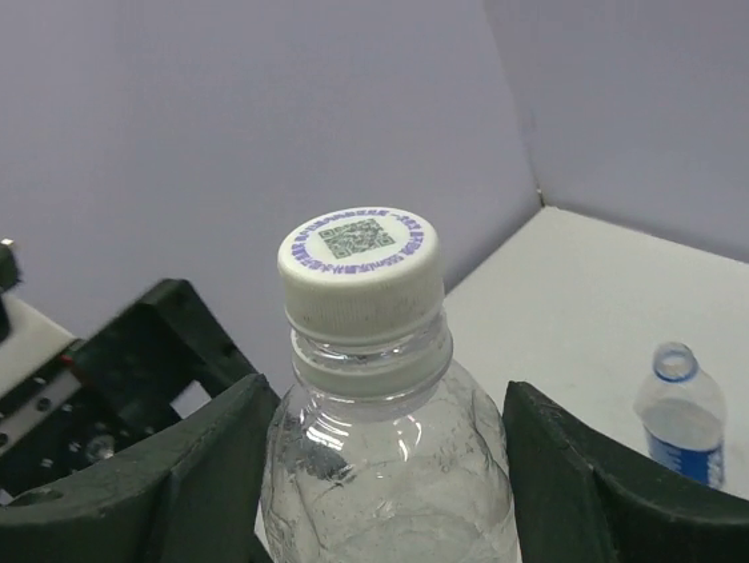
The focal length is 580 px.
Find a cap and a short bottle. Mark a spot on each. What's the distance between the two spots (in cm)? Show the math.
Cap: pixel (357, 259), depth ≈ 10.6 cm
Short bottle: pixel (384, 490), depth ≈ 12.3 cm
Gap across the image ≈ 4.7 cm
Depth gap = 12.3 - 10.6 = 1.7 cm
Distance = √(gap across the image² + depth gap²) = √(4.7² + 1.7²) = 5.0 cm
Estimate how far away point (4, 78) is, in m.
0.53
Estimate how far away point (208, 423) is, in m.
0.11
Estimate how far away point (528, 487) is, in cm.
12.1
